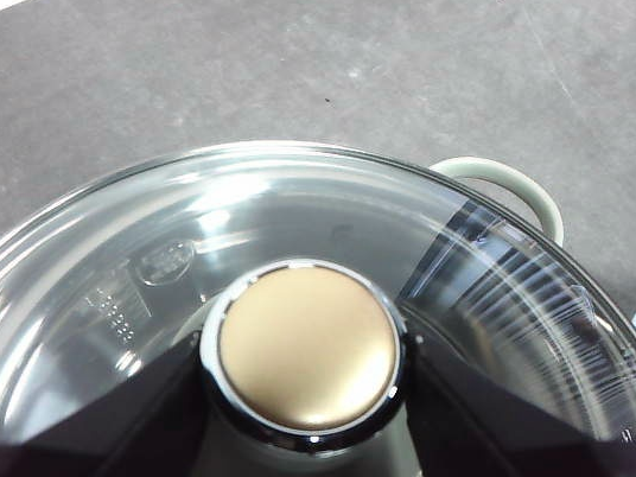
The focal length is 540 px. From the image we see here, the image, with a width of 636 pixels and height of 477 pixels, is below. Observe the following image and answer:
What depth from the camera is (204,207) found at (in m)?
0.178

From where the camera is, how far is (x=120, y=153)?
41.0cm

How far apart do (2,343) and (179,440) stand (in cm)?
8.2

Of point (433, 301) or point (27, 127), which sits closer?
point (433, 301)

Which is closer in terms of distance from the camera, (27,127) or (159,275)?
(159,275)

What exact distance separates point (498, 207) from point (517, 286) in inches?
1.01

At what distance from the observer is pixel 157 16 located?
502mm

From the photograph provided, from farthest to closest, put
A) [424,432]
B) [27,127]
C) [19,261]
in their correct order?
[27,127] > [19,261] > [424,432]

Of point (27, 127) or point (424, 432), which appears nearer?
point (424, 432)

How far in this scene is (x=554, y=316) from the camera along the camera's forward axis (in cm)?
16.3

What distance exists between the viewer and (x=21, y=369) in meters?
0.155

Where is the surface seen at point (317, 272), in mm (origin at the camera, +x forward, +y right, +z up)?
(115, 0, -7)

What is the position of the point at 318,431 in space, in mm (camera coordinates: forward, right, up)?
(96, 0, -34)

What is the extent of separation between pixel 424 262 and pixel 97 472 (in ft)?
0.415

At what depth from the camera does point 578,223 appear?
383 millimetres

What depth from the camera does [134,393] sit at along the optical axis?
9.4 cm

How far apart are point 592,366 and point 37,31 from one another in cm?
52.3

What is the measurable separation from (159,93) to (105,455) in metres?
0.414

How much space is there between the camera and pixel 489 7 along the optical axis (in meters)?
0.515

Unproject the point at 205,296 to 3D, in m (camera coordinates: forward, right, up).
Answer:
(0.179, -0.037, -0.019)

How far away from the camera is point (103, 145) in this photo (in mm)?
414

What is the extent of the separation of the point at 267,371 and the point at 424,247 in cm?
9.0

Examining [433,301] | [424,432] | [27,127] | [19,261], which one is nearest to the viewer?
[424,432]
